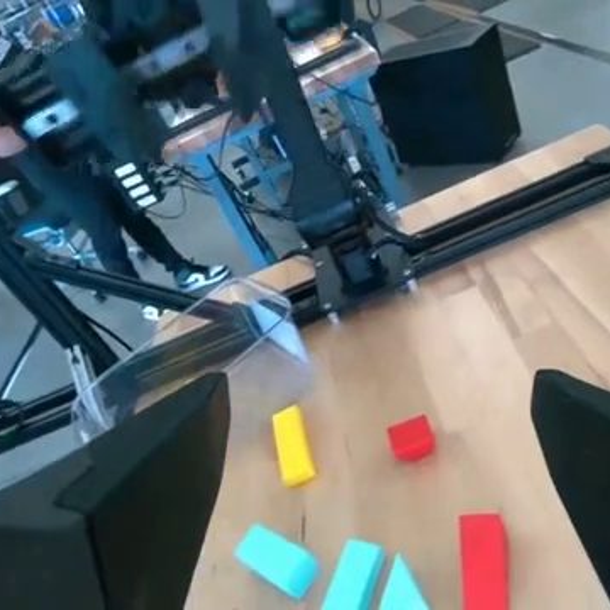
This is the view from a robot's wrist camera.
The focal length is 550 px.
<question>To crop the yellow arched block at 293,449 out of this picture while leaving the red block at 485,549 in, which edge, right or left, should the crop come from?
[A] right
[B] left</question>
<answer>[B] left</answer>
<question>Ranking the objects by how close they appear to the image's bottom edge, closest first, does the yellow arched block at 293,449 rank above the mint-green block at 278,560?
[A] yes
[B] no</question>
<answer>[B] no</answer>
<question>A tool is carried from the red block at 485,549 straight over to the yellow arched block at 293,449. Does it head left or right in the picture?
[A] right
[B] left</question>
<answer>[B] left</answer>
